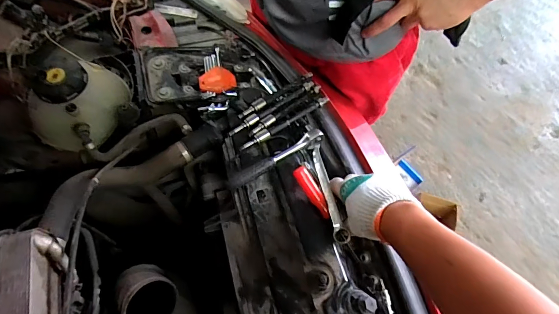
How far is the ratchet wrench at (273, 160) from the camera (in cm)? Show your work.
Edges: (228, 185), (322, 132)
Real size across the view ≈ 18.2 cm
Size in pixels = √((322 − 228)² + (185 − 132)²) = 108 px
Focal length ≈ 350 px
Depth = focal length × real size ÷ size in pixels = 350 × 18.2 ÷ 108 = 59.0 cm
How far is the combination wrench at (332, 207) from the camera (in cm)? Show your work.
Edges: (314, 145), (347, 243)
Real size across the view ≈ 17.0 cm
Size in pixels = √((347 − 314)² + (243 − 145)²) = 103 px
Depth = focal length × real size ÷ size in pixels = 350 × 17.0 ÷ 103 = 57.8 cm
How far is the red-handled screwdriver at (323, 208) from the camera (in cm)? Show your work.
Edges: (295, 169), (349, 279)
Real size across the view ≈ 19.5 cm
Size in pixels = √((349 − 295)² + (279 − 169)²) = 123 px
Depth = focal length × real size ÷ size in pixels = 350 × 19.5 ÷ 123 = 55.5 cm
